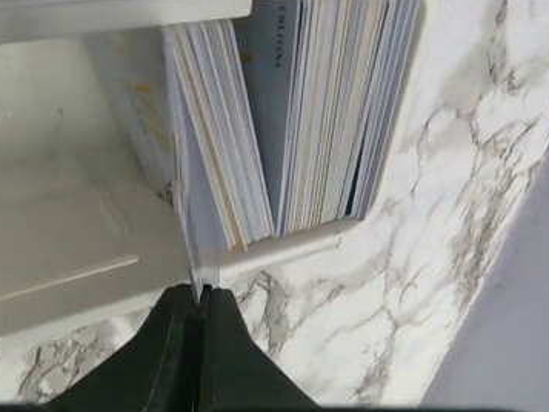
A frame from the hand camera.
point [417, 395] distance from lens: 54 cm
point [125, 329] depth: 28 cm
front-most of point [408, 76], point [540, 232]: point [408, 76]
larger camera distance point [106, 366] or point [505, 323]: point [505, 323]
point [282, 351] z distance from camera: 37 cm
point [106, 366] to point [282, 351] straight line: 29 cm
